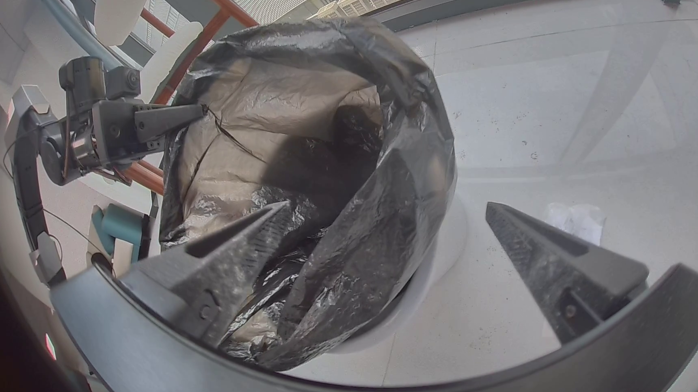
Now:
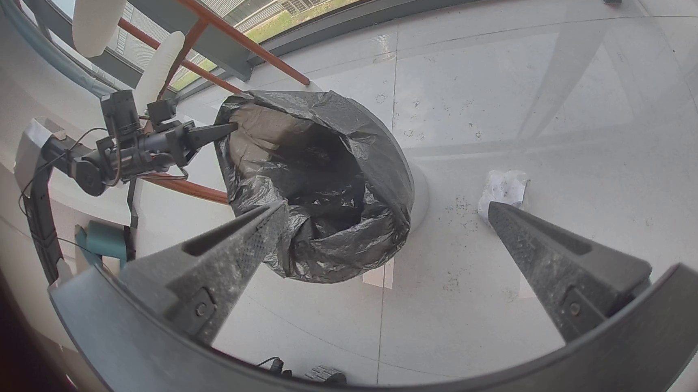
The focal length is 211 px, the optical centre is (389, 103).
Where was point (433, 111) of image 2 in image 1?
[478, 124]
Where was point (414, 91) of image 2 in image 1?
[455, 100]
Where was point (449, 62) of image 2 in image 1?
[497, 66]
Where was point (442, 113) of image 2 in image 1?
[489, 127]
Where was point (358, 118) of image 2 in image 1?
moved
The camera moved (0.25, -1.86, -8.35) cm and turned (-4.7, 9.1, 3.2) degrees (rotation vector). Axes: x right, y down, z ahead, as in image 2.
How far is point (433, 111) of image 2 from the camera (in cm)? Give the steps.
Same point in image 1: (478, 124)
Lens distortion: small
With the camera's turn undone = (478, 124) rotated by (4.7, -9.1, -3.2) degrees = (441, 102)
Disparity in y = 102 - 111 = -9 px, too small to triangulate
Depth ≈ 48.4 cm
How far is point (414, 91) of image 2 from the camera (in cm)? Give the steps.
Same point in image 1: (455, 100)
Lens distortion: small
With the camera's turn undone = (455, 100) rotated by (4.7, -9.1, -3.2) degrees = (419, 80)
Disparity in y = 80 - 91 = -11 px
Pixels from centre = 80 - 103 = -23 px
Depth = (focal length × move down - pixels from centre × move ahead) / disparity = (211 × (-1.86) - (-23) × (-8.35)) / (-11) = (-392.46 - 192.05) / (-11) = -584.51 / (-11) = 53.1 cm
